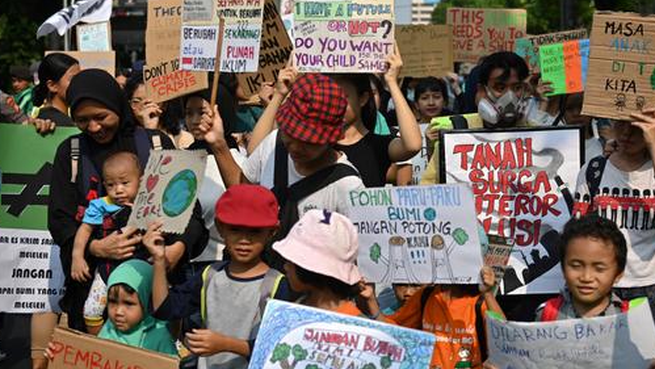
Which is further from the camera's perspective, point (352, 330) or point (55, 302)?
point (55, 302)

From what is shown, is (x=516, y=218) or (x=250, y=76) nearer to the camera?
(x=516, y=218)

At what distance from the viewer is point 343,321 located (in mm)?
3996

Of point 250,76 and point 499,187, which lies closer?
point 499,187

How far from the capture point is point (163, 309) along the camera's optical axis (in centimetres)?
458

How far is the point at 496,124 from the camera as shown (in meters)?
5.78

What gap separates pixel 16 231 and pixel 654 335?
3447 mm

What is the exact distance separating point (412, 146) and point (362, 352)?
146 cm

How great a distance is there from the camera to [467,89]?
748 cm

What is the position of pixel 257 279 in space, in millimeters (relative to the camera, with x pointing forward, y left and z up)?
(4417, 272, -369)

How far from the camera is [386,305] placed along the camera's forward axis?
583cm

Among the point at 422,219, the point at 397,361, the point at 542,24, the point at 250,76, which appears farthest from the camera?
the point at 542,24

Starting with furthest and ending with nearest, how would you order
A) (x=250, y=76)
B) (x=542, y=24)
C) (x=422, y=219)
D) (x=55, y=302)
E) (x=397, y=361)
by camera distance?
(x=542, y=24)
(x=250, y=76)
(x=55, y=302)
(x=422, y=219)
(x=397, y=361)

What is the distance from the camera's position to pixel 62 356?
15.1 ft

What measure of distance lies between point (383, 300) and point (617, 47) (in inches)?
68.8

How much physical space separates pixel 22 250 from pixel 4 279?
8.3 inches

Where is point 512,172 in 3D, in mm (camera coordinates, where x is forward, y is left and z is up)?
(5439, -899, 57)

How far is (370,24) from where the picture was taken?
19.7 ft

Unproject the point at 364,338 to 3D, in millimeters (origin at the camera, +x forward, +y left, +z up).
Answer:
(3971, -130, -542)

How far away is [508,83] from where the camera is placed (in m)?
6.38

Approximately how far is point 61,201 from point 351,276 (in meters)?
1.82

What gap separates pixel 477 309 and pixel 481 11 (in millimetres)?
6544

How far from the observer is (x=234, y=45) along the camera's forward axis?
648cm
